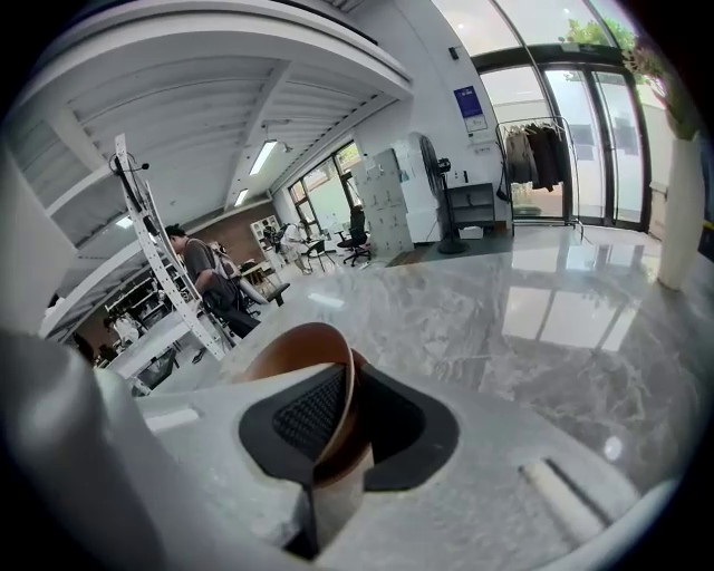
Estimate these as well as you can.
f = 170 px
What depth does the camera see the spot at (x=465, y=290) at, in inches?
roughly 8.9 in
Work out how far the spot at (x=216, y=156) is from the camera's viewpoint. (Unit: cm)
roughly 202.4 cm
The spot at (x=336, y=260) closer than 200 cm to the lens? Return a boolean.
false
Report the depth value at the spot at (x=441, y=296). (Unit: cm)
roughly 23.7 cm
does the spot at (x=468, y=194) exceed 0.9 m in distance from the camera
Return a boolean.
true
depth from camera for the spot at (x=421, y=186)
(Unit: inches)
roughly 88.6 in
